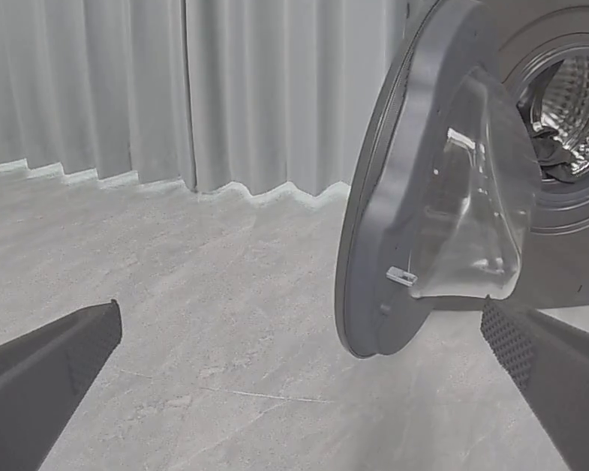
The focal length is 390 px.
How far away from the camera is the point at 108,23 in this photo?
1.060m

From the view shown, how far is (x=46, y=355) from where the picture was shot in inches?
3.06

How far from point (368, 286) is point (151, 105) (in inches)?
44.42

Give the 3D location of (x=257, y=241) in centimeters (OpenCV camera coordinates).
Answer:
(-10.7, 1.8, 115.4)

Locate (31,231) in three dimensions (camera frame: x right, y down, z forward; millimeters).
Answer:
(-833, 33, 1128)

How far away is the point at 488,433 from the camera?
665 mm

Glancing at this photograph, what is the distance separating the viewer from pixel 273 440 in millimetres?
681

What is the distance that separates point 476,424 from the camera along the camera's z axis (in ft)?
2.243

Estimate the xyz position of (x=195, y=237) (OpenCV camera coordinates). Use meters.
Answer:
(-0.293, 0.012, 1.164)

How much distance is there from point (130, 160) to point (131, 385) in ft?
2.946

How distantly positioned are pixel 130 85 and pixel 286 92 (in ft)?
1.713

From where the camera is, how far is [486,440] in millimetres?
653

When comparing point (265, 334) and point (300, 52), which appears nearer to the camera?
point (265, 334)

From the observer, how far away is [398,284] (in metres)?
0.362

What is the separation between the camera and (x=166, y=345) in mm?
842

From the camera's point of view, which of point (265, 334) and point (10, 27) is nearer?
point (265, 334)

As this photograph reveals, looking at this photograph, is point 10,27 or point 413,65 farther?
point 10,27

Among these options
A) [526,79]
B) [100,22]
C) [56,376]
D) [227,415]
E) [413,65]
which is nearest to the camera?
[56,376]

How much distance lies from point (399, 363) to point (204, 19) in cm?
104.1

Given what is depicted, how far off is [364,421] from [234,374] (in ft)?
0.857

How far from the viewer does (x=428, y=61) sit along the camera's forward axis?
28.4cm

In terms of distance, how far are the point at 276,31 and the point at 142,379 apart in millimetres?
983

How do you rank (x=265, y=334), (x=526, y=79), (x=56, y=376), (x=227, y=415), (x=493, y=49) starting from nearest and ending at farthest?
(x=56, y=376), (x=493, y=49), (x=526, y=79), (x=227, y=415), (x=265, y=334)
